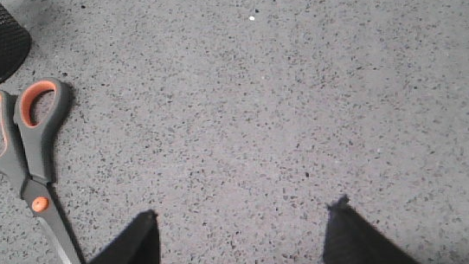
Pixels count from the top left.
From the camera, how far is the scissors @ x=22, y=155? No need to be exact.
12 in
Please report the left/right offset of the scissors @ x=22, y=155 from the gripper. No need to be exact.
left 6 in
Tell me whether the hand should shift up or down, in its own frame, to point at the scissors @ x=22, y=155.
down
